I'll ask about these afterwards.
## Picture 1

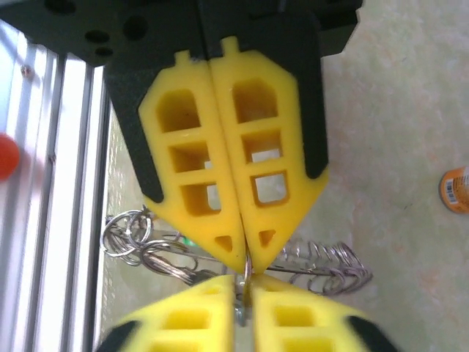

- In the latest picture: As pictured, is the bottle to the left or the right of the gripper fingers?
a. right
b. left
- a
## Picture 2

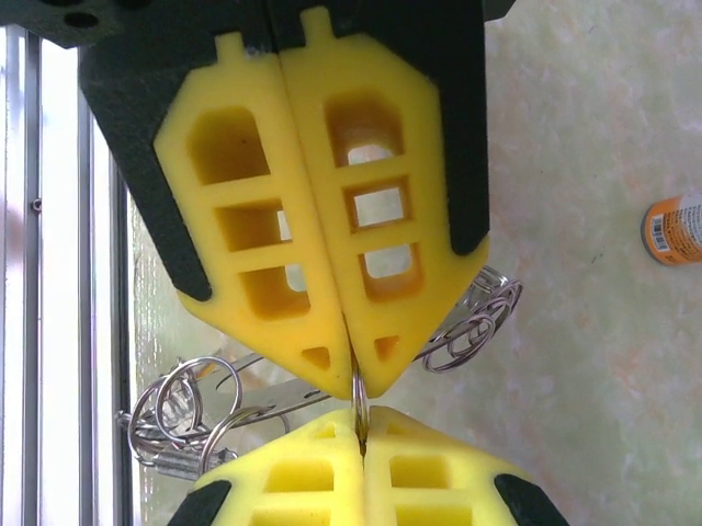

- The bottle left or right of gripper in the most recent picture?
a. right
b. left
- a
